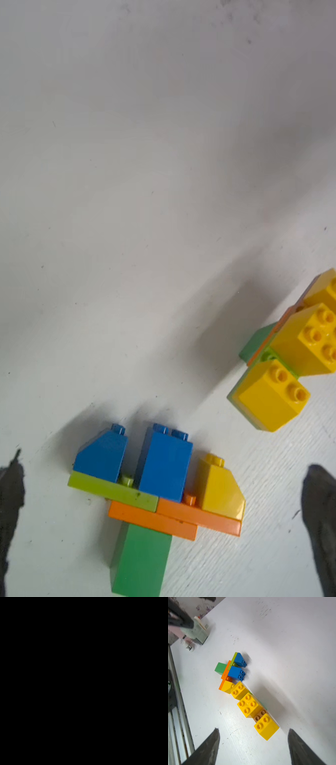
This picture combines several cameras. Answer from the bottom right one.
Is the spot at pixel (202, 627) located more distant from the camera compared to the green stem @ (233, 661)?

yes

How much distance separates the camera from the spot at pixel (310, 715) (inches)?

approximately 8.8 inches

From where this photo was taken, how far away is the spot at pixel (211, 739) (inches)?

approximately 3.2 inches

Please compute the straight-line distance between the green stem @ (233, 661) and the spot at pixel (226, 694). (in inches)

approximately 4.1 inches

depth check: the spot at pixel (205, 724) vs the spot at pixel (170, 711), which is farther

the spot at pixel (170, 711)

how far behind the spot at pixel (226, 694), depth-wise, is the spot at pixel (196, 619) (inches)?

approximately 3.9 inches

